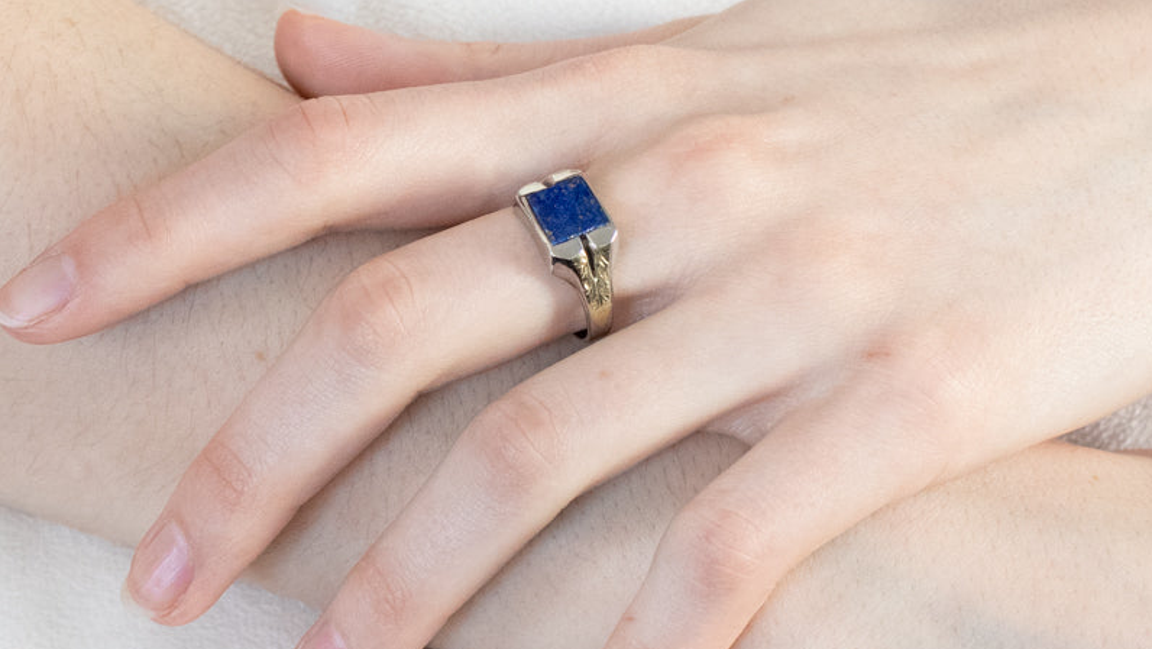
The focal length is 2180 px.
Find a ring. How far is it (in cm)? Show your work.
Pixel: (575, 239)
Opposite edges: (550, 176), (608, 332)
Size in pixels = √((608 − 550)² + (332 − 176)²) = 166 px
Actual size ≈ 2.2 cm
Depth = focal length × actual size / size in pixels = 2180 × 2.2 / 166 = 28.9 cm
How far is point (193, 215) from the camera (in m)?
0.28
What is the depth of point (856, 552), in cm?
29.7
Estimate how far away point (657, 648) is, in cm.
28.3
